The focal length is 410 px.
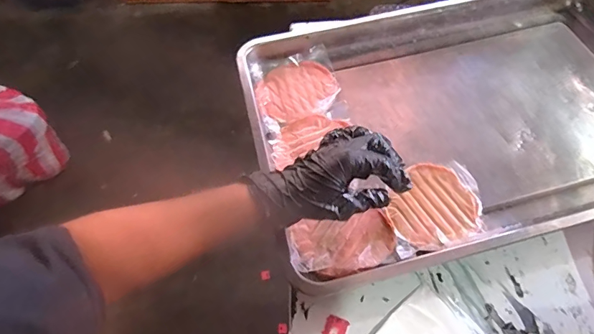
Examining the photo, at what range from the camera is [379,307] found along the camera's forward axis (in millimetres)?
430

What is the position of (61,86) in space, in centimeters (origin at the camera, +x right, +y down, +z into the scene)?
(-99.5, -34.4, 178.1)

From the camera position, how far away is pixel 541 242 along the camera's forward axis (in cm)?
44.8

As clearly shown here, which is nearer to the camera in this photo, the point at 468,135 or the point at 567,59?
the point at 468,135

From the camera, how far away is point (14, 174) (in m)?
1.313

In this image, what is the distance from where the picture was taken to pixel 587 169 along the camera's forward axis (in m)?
0.492

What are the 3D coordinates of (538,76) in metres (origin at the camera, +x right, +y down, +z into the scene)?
(0.361, -0.135, 0.583)

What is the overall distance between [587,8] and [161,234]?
0.726 m

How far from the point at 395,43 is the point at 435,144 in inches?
7.73

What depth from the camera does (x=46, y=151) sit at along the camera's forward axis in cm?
131.6

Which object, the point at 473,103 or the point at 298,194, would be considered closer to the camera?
the point at 298,194

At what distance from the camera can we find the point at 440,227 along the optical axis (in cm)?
45.6

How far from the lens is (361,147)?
0.408 metres

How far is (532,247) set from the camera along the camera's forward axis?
44.7 cm

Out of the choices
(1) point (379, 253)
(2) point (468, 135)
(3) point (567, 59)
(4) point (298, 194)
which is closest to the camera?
(4) point (298, 194)

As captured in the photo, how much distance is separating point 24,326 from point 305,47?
49.8 centimetres

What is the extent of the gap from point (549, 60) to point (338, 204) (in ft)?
1.467

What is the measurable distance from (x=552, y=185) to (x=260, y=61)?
0.437 metres

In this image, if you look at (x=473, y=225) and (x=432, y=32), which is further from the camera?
(x=432, y=32)

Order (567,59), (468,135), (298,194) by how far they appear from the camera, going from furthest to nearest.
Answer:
(567,59) → (468,135) → (298,194)

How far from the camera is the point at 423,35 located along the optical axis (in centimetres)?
64.6

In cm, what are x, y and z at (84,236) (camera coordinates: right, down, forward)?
(-17.8, 5.8, 35.6)

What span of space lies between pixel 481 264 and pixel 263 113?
334 millimetres
